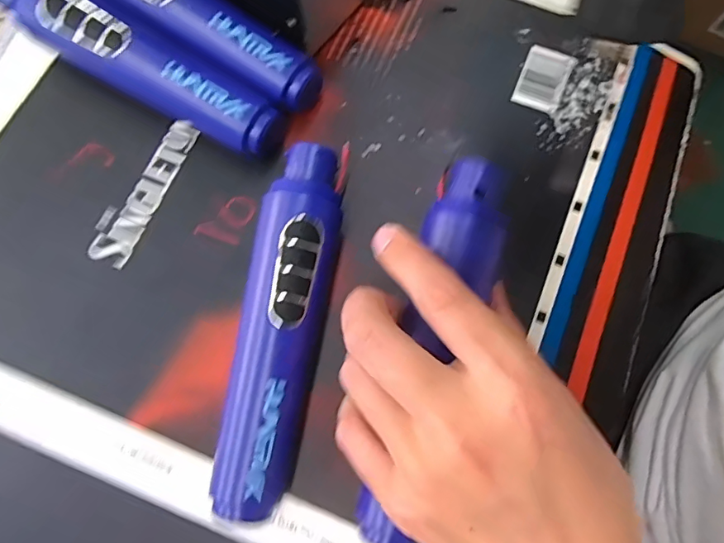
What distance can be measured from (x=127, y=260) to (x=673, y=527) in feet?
1.26

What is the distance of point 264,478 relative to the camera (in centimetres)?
22.5

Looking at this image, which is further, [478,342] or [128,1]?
[128,1]

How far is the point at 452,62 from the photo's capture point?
0.995 feet

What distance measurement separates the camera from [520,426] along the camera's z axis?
0.17m

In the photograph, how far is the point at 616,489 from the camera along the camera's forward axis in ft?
0.63

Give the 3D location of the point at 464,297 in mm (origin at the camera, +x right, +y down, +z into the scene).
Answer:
(38, 10, 192)

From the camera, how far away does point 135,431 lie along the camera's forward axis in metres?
0.26

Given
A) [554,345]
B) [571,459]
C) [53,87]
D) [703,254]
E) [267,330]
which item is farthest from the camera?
[703,254]

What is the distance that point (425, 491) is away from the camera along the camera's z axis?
0.19 metres

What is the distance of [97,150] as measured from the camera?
0.956ft

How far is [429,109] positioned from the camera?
0.29 meters

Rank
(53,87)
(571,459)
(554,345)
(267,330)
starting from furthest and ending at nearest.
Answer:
(53,87)
(554,345)
(267,330)
(571,459)

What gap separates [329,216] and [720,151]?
87.3cm

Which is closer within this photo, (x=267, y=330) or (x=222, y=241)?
(x=267, y=330)

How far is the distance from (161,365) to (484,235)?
0.17 m

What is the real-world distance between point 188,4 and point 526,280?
229 mm

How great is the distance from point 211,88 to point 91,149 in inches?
3.23

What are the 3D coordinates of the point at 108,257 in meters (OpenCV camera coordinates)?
(-0.134, -0.008, 0.280)

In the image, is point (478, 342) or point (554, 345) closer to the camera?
point (478, 342)

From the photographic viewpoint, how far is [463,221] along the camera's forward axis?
23.5cm

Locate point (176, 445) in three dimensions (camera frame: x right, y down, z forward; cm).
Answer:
(-9.0, 8.4, 25.9)

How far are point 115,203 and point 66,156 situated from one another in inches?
1.52
